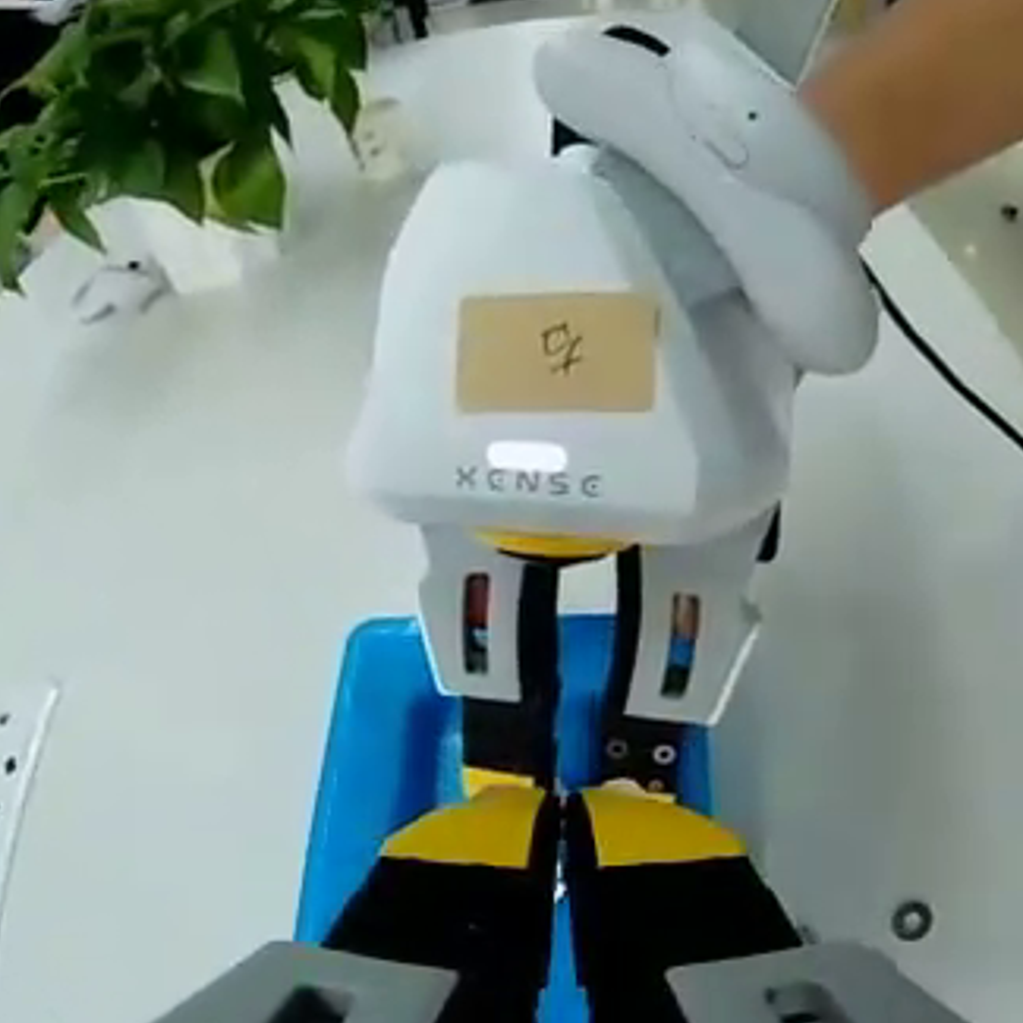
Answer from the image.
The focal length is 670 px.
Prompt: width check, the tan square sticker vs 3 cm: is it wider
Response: no

